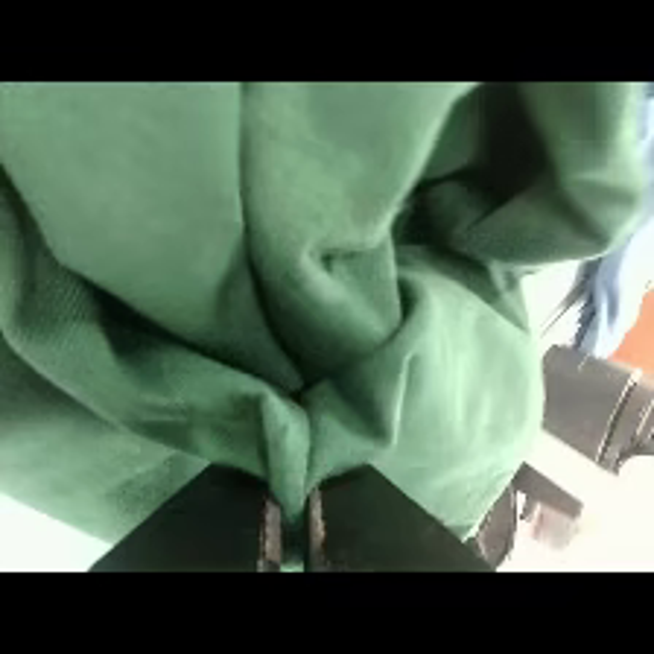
Measured from the camera, the surface at (559, 325) is 61.4 cm away.
